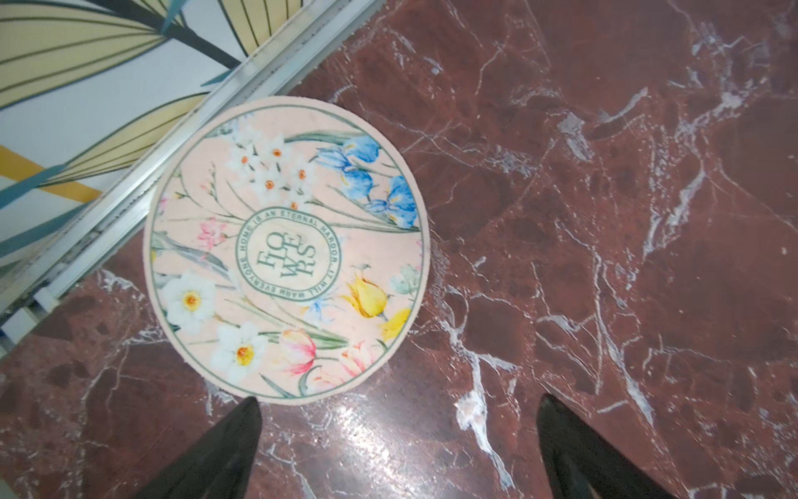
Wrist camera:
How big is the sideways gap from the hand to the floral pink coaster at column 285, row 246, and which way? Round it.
Left 3 inches.
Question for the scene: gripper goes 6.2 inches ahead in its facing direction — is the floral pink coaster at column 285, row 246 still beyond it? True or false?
False.
